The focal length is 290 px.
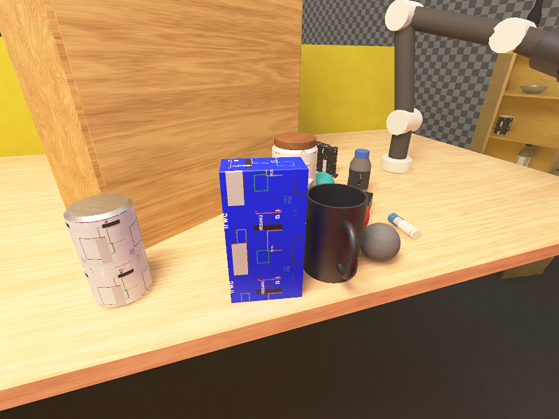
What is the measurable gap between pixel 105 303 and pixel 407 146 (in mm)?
725

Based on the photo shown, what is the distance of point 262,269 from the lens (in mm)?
330

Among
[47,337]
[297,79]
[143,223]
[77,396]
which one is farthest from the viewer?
[77,396]

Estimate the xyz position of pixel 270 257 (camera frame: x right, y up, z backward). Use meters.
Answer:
(-0.011, -0.054, -0.323)

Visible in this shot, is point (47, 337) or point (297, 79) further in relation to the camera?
point (297, 79)

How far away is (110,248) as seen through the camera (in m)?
0.304

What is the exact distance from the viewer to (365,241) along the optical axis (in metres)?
0.404

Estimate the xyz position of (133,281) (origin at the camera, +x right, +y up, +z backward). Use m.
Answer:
(-0.170, -0.084, -0.336)

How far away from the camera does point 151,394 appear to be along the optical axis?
3.595 ft

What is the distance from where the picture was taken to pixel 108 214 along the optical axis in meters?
0.294

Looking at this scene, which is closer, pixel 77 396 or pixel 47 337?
pixel 47 337

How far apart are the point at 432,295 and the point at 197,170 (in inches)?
61.23

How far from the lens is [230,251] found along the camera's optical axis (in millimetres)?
313

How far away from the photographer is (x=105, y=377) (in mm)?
288

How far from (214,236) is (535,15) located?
6.757ft

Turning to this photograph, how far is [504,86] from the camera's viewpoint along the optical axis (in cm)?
145.6

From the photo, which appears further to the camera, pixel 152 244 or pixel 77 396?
pixel 77 396

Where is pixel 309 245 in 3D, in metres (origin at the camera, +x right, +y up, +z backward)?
(0.039, -0.047, -0.374)

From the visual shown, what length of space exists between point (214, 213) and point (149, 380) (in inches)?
39.00

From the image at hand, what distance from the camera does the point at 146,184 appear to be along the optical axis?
0.417 m

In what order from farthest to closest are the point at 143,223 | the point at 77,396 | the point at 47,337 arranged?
the point at 77,396, the point at 143,223, the point at 47,337

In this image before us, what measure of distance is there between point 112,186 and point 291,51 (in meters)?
0.418

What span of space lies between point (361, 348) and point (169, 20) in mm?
1348
